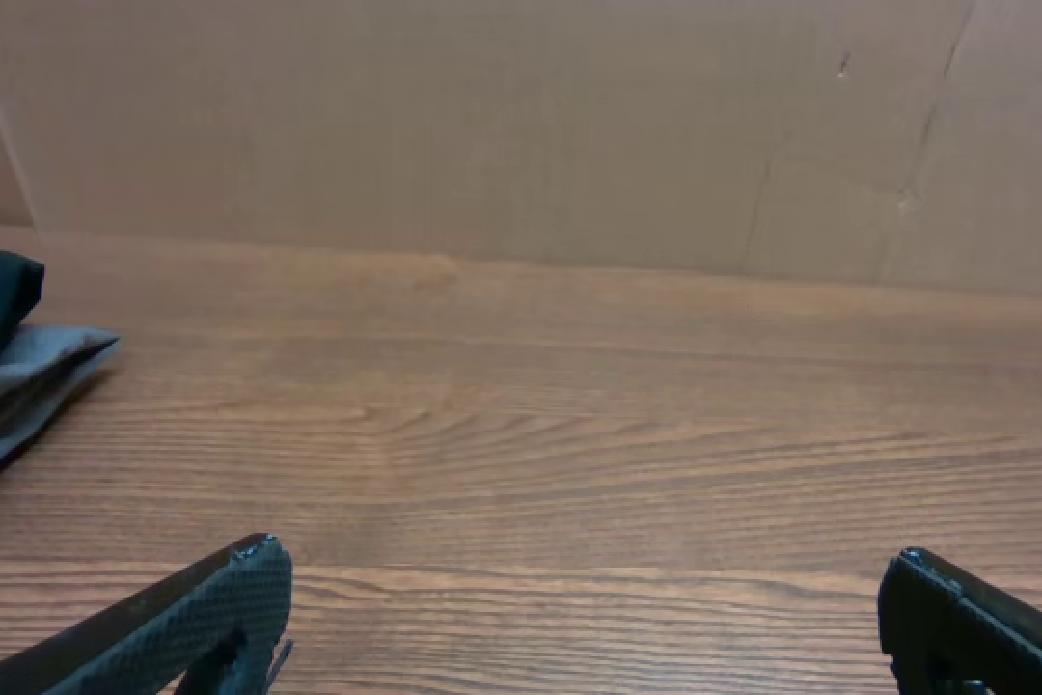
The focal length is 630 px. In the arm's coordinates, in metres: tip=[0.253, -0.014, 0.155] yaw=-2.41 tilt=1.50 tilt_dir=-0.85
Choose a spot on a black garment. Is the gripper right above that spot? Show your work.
Black garment: pixel (6, 277)
Spot straight below the gripper: below the picture
Offset right in the picture ≈ -0.292 m
Offset up in the picture ≈ 0.230 m
Picture right, in the arm's axes = (cos(yaw), sin(yaw)) = (cos(-2.41), sin(-2.41)) = (-0.744, -0.668)
Picture up, in the arm's axes = (-sin(yaw), cos(yaw)) = (0.668, -0.744)
Move = offset right × picture right + offset up × picture up = -0.292 × (-0.744, -0.668) + 0.230 × (0.668, -0.744) = (0.371, 0.024) m
New position = tip + move = (0.253, -0.014) + (0.371, 0.024) = (0.624, 0.010) m
Length of the move = √(0.371² + 0.024²) = 0.372 m
Lined up (within 0.02 m)? 0.372 ≥ 0.02, so no
